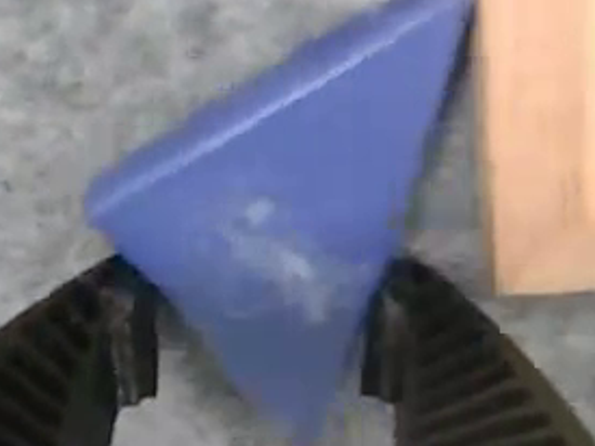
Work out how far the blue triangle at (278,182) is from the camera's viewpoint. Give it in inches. The camera is 4.4in from the blue triangle at (278,182).
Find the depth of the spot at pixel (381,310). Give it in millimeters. It's roughly 116mm from the lens.
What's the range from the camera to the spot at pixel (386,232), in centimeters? About 11.6cm from the camera.
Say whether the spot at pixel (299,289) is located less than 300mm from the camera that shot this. Yes.
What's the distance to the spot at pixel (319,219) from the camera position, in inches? Approximately 4.5in.
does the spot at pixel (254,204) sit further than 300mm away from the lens No.
